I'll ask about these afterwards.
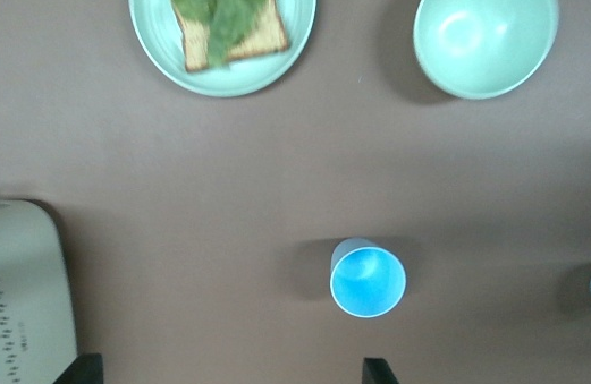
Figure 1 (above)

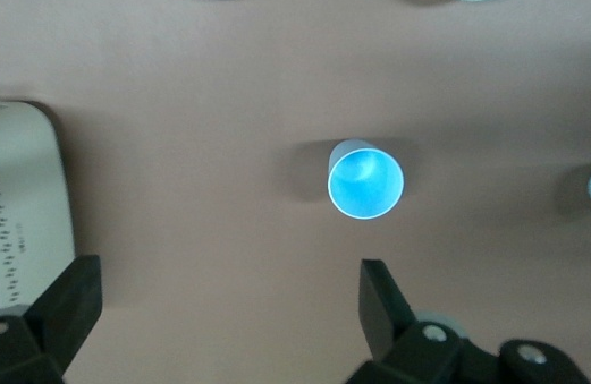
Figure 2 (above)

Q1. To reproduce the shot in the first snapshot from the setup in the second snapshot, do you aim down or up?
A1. up

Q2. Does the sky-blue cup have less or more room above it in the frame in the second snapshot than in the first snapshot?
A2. less

